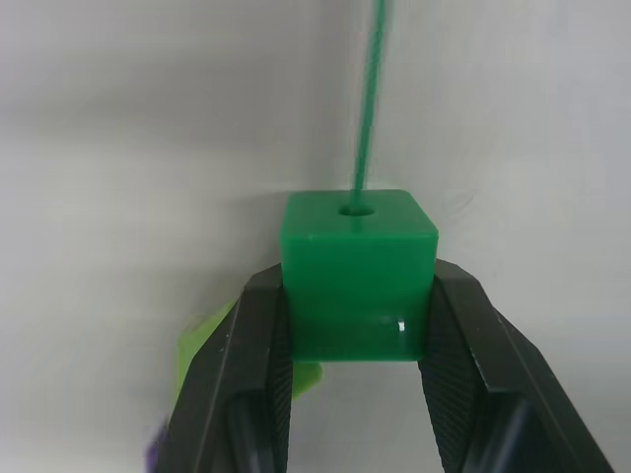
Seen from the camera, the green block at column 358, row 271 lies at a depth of 0.072 meters.
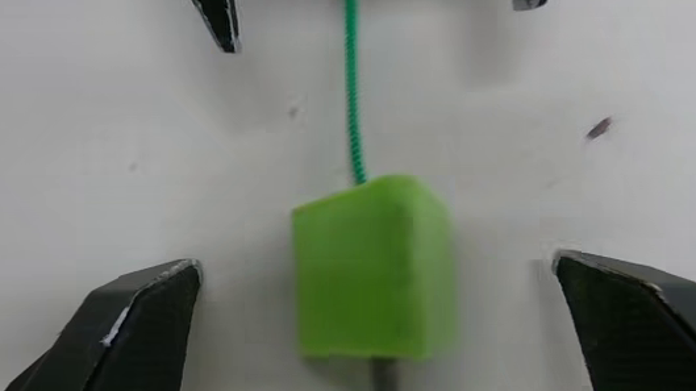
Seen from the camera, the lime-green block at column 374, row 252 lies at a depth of 0.088 meters.
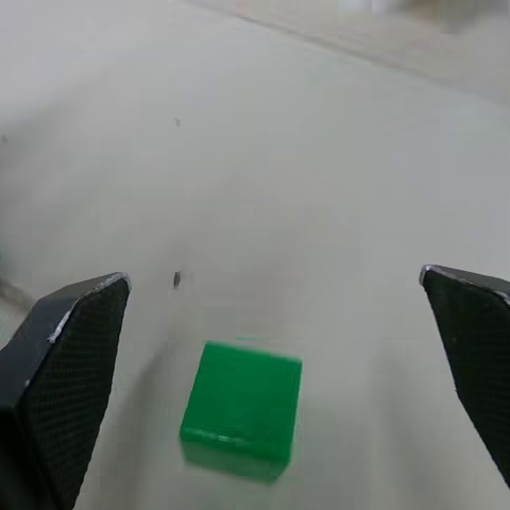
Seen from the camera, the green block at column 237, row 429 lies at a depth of 0.099 meters.
